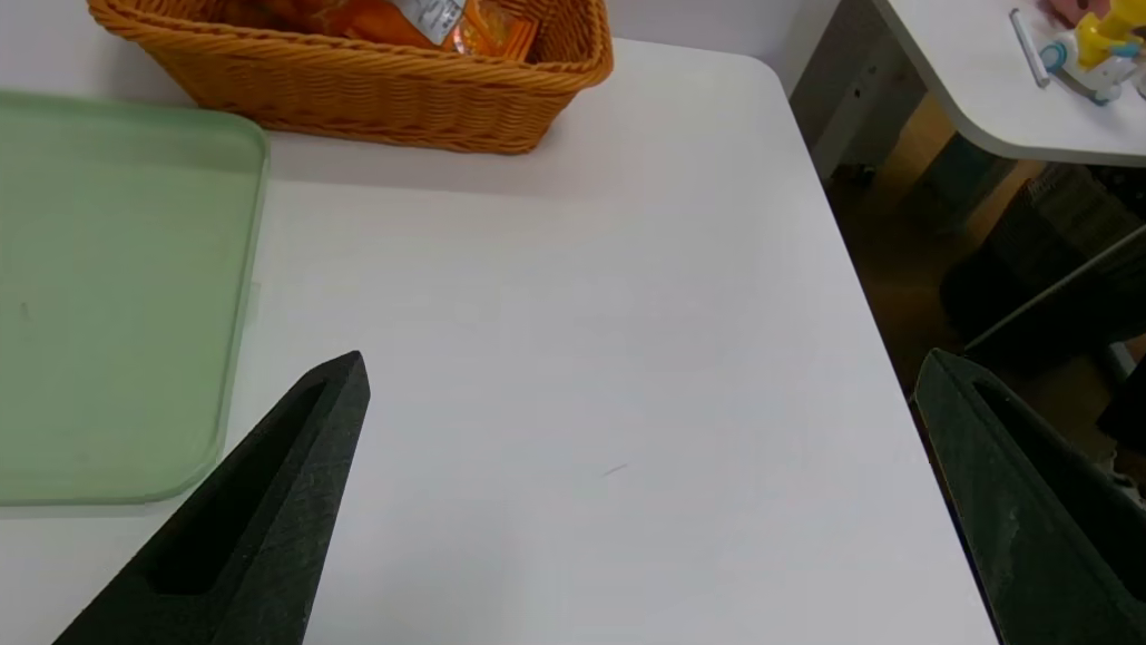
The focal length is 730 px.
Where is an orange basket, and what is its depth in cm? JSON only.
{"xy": [312, 85], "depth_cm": 42.5}
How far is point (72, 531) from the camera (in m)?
0.319
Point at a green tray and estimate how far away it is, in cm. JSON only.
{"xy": [60, 213], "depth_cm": 40.0}
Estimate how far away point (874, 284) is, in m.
1.675
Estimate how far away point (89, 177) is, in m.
0.417
